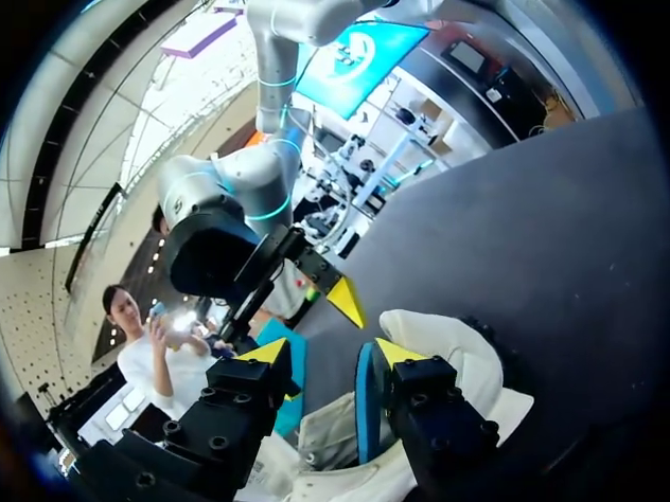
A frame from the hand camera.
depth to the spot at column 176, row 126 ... 413.3 cm
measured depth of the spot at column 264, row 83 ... 41.3 cm
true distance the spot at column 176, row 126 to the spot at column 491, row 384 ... 678.1 cm
